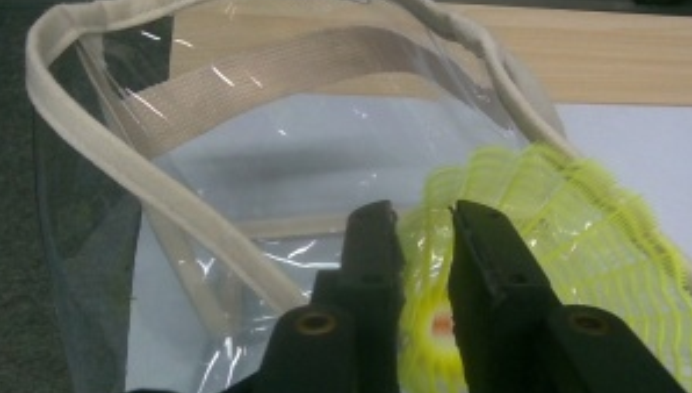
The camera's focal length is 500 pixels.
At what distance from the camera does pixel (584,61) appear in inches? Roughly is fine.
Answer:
The camera is 15 inches from pixel (584,61).
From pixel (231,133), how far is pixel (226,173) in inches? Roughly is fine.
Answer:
The distance is about 1 inch.
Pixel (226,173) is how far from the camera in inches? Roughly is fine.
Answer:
Close to 12 inches.
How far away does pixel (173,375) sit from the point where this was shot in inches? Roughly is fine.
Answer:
The camera is 10 inches from pixel (173,375).
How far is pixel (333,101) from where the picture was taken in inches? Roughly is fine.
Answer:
Roughly 13 inches.
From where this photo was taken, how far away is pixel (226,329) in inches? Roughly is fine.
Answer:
The camera is 10 inches from pixel (226,329).
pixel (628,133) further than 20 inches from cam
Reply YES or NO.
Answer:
NO
